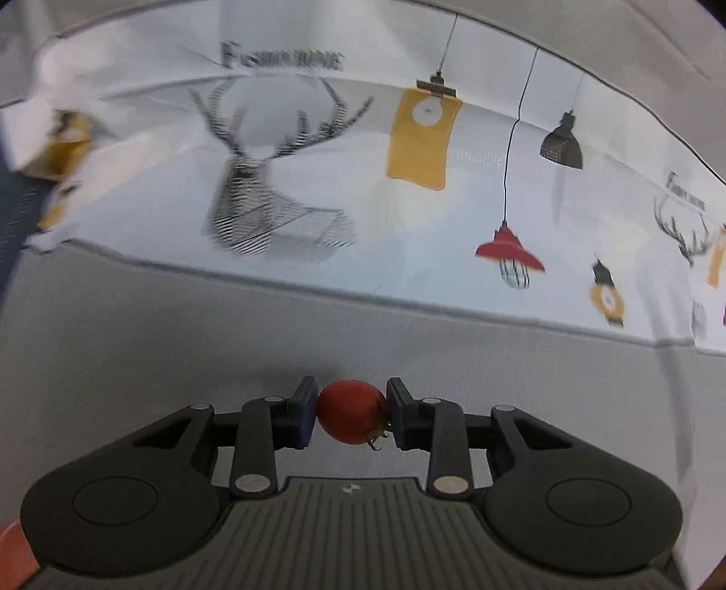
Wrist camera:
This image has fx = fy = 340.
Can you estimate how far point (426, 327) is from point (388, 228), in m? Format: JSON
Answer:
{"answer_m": 0.092}
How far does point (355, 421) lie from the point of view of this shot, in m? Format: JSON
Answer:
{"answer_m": 0.131}
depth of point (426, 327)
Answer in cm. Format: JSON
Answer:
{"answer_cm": 25.2}
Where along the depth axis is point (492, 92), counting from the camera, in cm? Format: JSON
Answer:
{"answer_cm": 26.8}
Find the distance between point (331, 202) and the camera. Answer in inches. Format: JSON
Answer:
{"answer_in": 11.3}
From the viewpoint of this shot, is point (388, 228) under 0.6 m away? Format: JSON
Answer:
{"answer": true}
